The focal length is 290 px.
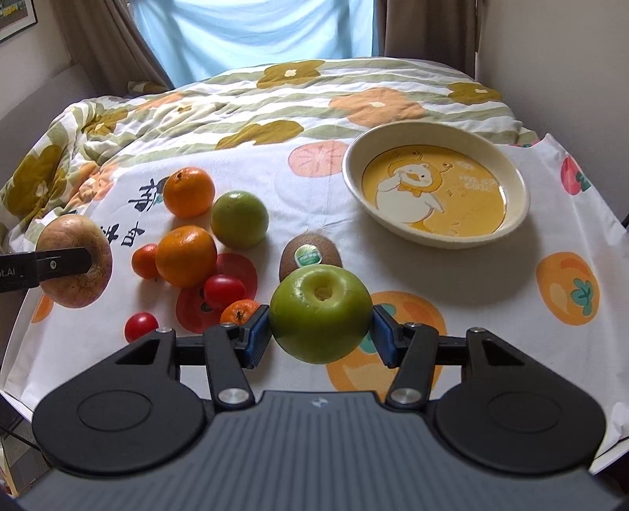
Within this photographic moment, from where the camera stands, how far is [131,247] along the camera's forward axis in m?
0.294

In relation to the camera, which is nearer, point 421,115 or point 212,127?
point 421,115

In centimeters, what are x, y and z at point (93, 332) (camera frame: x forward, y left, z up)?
(22.4, 22.9, -9.3)

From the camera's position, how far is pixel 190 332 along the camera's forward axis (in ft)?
0.729

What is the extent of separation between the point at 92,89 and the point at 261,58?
1.044 meters

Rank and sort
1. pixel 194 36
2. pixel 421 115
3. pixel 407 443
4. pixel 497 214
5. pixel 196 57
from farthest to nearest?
pixel 196 57, pixel 194 36, pixel 421 115, pixel 497 214, pixel 407 443

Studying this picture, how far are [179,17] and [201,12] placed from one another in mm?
134

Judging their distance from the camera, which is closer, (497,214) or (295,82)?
(497,214)

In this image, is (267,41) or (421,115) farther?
(267,41)

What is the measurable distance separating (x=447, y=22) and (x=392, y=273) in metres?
1.485

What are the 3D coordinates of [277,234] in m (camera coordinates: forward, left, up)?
(0.283, 0.039, 0.007)

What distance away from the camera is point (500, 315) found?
0.202 metres

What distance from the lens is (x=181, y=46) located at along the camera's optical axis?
4.135 ft

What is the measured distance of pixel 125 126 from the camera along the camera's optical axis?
36.97 inches

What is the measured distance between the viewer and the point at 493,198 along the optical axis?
27.5 centimetres

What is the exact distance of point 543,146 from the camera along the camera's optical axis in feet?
1.065

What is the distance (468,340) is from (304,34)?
165.2 cm

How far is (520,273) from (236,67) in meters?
1.669

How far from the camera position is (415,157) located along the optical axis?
0.332 metres

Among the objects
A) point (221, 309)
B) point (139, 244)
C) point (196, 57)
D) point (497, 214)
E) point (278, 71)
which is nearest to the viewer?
point (221, 309)

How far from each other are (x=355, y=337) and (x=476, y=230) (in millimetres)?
196

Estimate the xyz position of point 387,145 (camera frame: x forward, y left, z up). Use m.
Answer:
(0.338, -0.084, 0.117)

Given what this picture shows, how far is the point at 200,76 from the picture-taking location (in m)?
1.418
